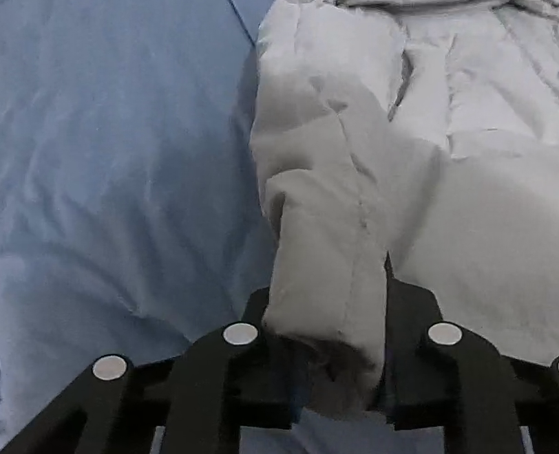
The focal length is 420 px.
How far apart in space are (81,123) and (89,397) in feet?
1.098

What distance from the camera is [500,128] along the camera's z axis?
25.5cm

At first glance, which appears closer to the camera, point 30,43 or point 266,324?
point 266,324

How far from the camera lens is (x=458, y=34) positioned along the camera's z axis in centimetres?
32.7

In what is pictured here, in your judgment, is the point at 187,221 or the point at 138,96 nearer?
the point at 187,221

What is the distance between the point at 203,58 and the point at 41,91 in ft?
0.585

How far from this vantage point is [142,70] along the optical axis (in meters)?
0.377

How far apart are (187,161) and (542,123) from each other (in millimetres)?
264

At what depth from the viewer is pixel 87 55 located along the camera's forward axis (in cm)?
40.1

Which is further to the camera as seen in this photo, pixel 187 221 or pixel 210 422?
pixel 187 221

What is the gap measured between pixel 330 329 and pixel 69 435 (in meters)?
0.055

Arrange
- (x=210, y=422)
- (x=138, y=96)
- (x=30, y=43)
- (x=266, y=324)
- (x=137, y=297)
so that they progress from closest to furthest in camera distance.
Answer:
(x=210, y=422) → (x=266, y=324) → (x=137, y=297) → (x=138, y=96) → (x=30, y=43)

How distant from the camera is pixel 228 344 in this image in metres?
0.081

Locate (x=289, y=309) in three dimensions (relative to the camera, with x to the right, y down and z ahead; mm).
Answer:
(2, 17, 87)

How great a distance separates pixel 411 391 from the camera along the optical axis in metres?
0.070

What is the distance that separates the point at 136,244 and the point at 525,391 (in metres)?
0.253

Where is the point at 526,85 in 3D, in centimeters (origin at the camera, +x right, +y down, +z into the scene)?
(19.4, -10.7, 27.9)

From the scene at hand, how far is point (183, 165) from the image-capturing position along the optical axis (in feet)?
1.025

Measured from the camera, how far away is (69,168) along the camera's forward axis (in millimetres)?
317

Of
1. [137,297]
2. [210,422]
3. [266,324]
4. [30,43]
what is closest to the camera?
[210,422]

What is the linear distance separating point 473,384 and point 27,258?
0.288 meters

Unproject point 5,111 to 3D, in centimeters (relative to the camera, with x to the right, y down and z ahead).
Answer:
(-29.0, -10.4, 36.4)

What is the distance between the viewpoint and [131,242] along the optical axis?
0.909 feet
